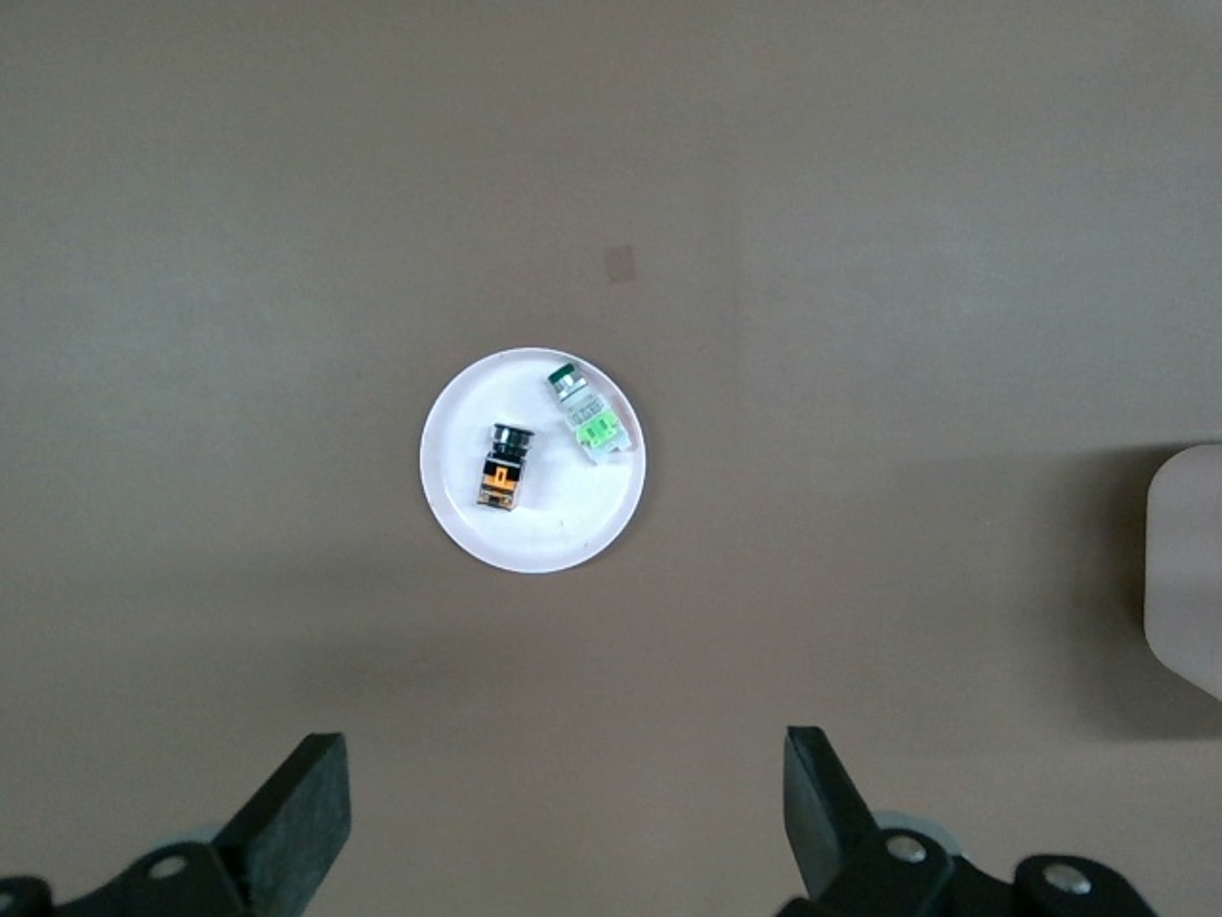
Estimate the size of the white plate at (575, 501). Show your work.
Real span ≈ 18.5 cm
Edge pixels: (532, 348), (532, 572)
Span in pixels = 572 - 348 = 224 px
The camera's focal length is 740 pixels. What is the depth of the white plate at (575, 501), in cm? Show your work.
Depth = focal length × real span / span in pixels = 740 × 18.5 / 224 = 61.1 cm
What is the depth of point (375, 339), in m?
0.613
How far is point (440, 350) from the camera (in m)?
0.614
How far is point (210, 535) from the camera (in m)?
0.629
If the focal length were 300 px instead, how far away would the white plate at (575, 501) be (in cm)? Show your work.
Depth = focal length × real span / span in pixels = 300 × 18.5 / 224 = 24.8 cm
